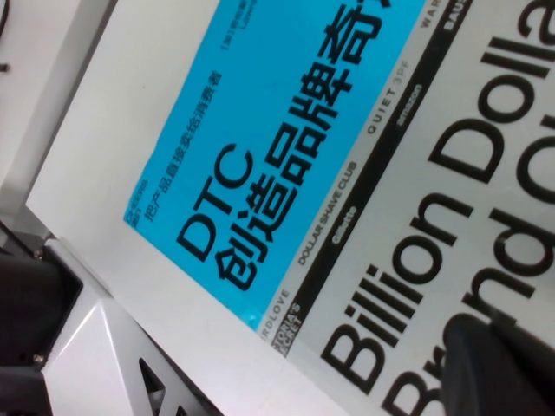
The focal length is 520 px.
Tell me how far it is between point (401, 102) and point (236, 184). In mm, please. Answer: about 78 millimetres
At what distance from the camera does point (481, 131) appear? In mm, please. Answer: about 165 millimetres
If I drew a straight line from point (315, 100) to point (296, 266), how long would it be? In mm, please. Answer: about 65 millimetres
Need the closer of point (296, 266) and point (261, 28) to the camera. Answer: point (296, 266)
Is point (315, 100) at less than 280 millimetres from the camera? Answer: yep
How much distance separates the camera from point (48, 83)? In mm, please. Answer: about 606 millimetres
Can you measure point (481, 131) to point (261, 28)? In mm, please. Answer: about 112 millimetres
